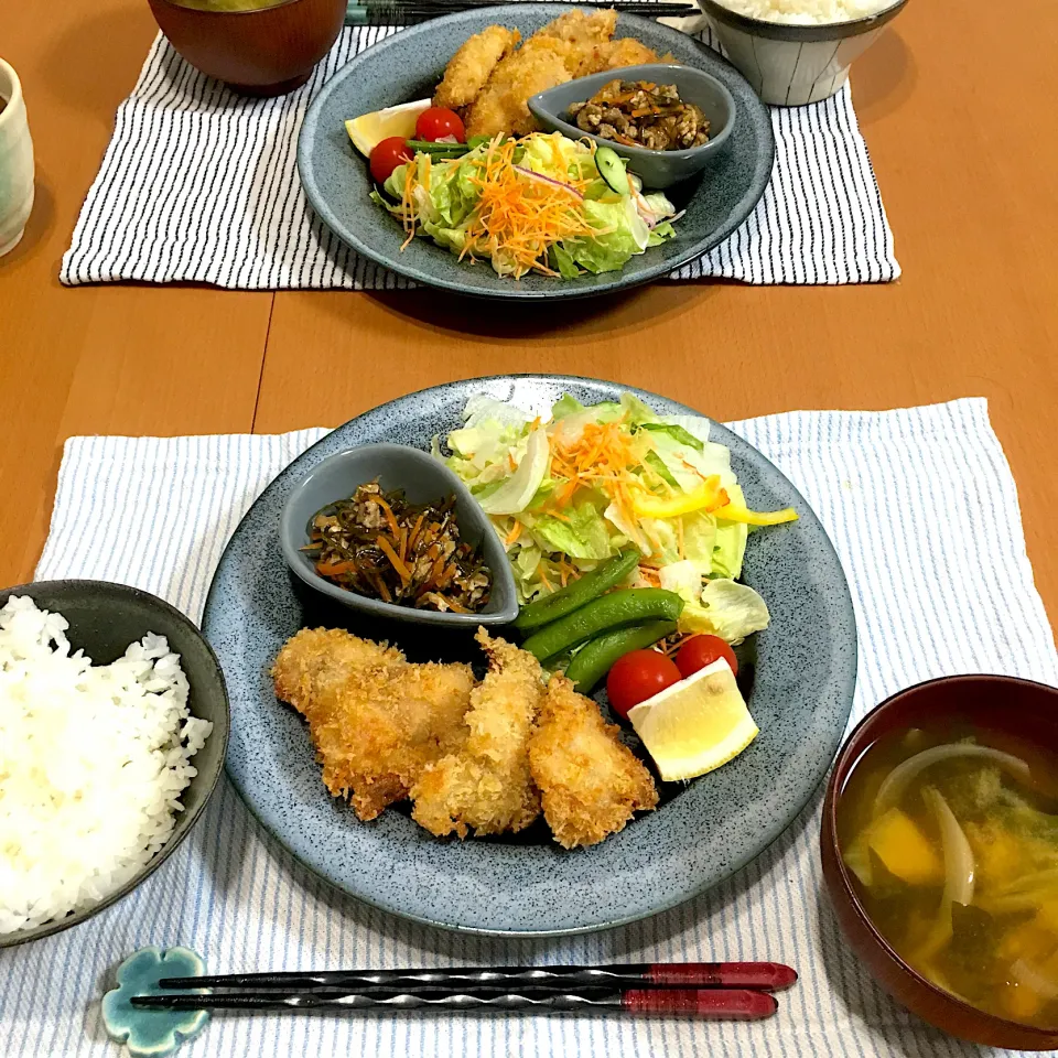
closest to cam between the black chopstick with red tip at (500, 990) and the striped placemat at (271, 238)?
The black chopstick with red tip is nearer.

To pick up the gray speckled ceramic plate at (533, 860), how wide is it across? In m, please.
Best guess: 0.22 m.

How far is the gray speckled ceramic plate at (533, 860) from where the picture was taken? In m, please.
0.52 m from the camera.

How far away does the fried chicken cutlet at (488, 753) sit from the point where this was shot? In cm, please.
52 cm.

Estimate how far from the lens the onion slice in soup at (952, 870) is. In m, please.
Looks like 0.48 m.

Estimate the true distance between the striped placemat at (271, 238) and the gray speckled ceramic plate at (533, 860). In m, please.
Close to 0.40 m.

